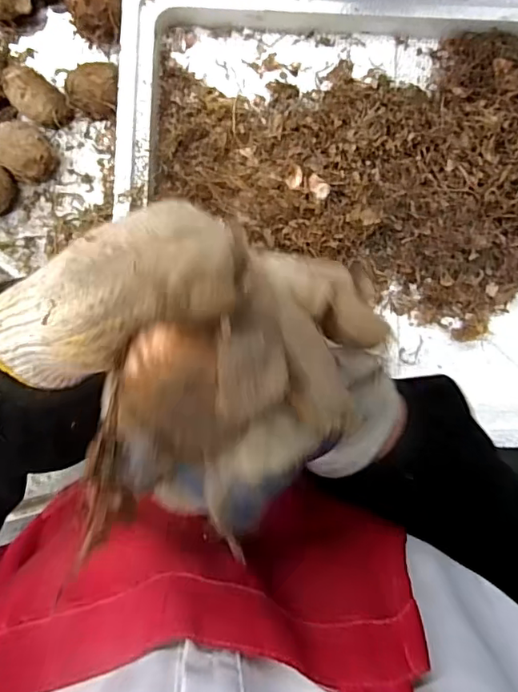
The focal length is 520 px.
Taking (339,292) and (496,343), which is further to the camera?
(496,343)

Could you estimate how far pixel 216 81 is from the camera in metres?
0.41

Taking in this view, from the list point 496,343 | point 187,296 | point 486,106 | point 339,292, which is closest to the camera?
point 187,296

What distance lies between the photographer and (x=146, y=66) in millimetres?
383

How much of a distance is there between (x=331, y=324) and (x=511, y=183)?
281 mm

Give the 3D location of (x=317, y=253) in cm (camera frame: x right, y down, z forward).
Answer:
(4.8, -8.2, 41.1)

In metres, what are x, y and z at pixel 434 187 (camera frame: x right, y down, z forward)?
(0.144, -0.134, 0.401)

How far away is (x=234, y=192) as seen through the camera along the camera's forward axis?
0.41m

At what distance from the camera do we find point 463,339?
0.45 meters

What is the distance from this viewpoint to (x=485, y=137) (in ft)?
1.28

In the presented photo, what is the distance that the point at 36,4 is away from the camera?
1.345ft

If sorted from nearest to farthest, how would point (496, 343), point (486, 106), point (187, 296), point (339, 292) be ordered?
1. point (187, 296)
2. point (339, 292)
3. point (486, 106)
4. point (496, 343)

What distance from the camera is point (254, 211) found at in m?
0.42

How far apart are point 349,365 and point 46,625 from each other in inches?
6.31

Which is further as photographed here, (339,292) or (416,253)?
(416,253)

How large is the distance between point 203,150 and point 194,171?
0.02m

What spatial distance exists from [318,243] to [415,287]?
10.3cm

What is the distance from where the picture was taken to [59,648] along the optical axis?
243 mm

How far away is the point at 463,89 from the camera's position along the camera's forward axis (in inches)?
15.86

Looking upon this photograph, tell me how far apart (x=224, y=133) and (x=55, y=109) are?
147 mm

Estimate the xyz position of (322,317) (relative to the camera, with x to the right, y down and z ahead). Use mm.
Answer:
(25, -16, 209)

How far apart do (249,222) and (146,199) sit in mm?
85

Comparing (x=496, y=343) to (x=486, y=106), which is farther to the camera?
(x=496, y=343)
